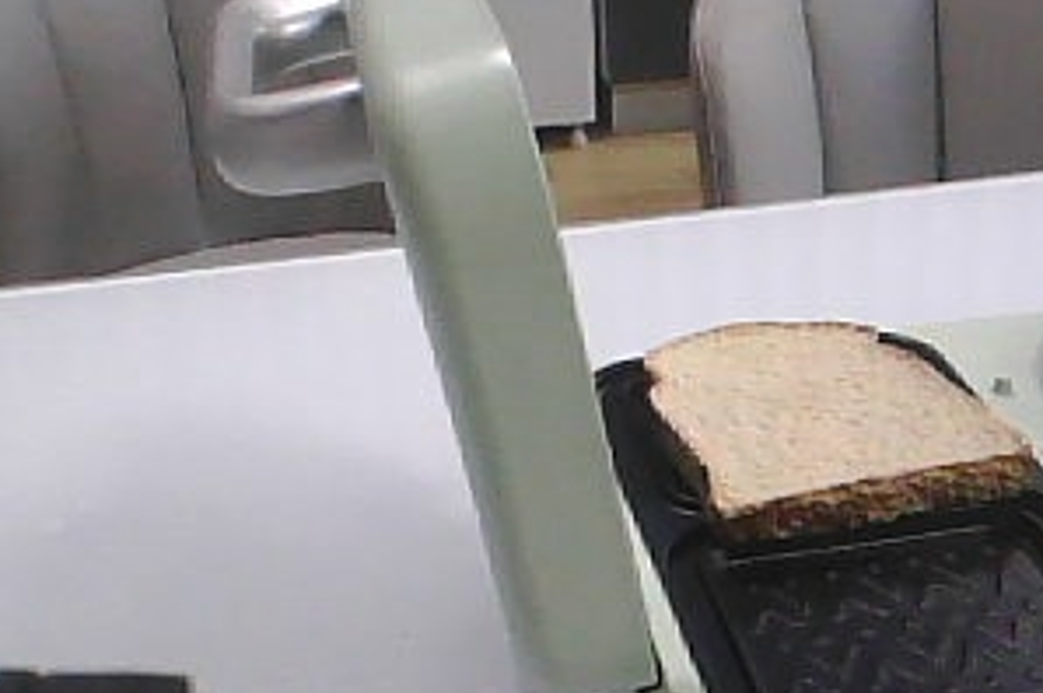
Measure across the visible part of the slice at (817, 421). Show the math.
Actual size ≈ 10.6 cm
Endpoints: (673, 445), (974, 395)
Apparent size = √((974 - 673)² + (445 - 395)²) = 305 px
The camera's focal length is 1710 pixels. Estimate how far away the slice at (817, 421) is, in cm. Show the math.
Distance from the camera = focal length × actual size / apparent size = 1710 × 10.6 / 305 = 59.4 cm
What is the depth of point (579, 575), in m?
0.382
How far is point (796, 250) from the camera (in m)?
0.908
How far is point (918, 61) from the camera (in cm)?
145.8
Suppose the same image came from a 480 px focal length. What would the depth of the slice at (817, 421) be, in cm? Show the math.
Distance from the camera = focal length × actual size / apparent size = 480 × 10.6 / 305 = 16.7 cm
